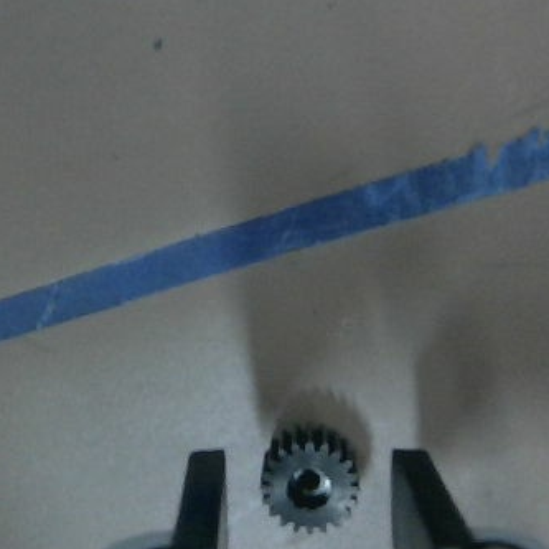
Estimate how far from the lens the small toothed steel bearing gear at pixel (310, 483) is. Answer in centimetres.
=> Approximately 17.5 cm
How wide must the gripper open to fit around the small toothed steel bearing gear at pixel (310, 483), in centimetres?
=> Approximately 2.2 cm
